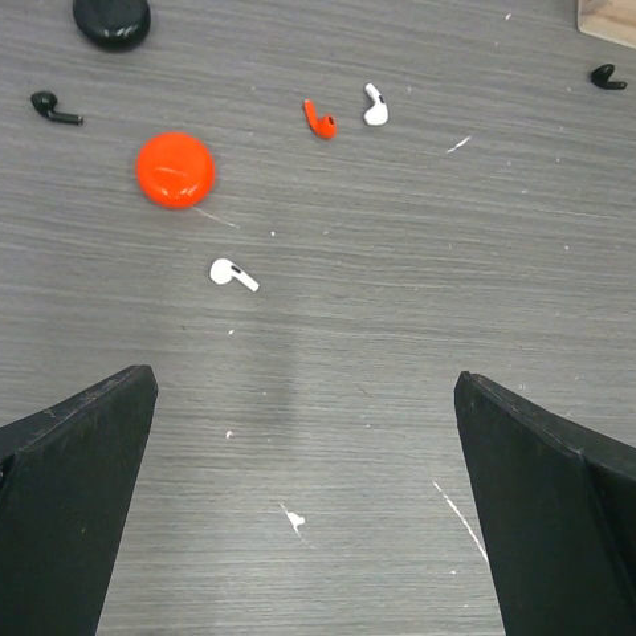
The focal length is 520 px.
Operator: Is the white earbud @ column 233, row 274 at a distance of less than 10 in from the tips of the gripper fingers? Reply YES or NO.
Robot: YES
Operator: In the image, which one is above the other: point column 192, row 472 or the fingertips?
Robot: the fingertips
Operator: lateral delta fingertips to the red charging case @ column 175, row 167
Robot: left 3.3 in
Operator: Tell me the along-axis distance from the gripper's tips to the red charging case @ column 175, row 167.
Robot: 7.8 in
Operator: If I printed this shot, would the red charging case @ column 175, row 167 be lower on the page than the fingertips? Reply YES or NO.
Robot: NO
